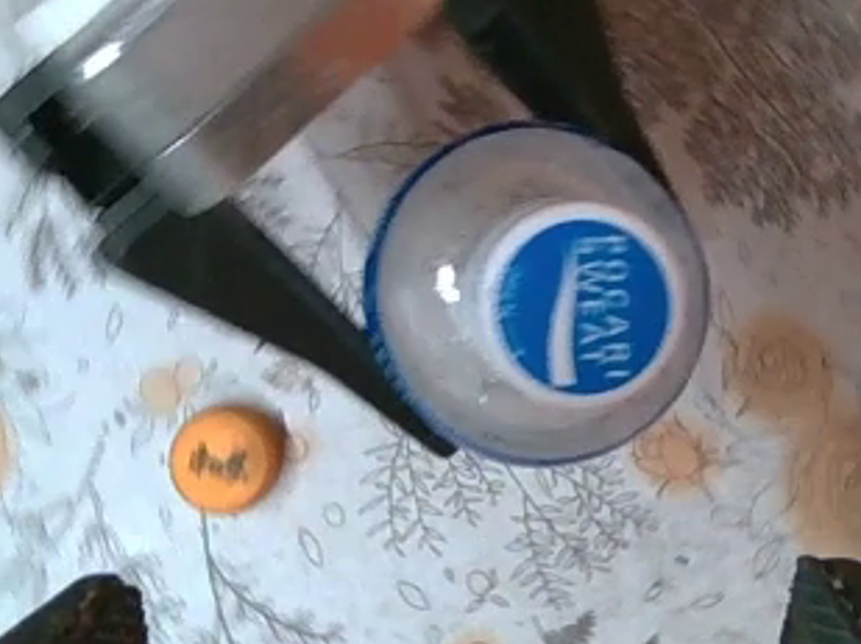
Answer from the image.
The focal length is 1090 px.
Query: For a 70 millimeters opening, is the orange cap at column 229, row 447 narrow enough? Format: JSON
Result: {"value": true}
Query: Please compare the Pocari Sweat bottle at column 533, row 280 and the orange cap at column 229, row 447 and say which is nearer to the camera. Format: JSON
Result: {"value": "Pocari Sweat bottle"}
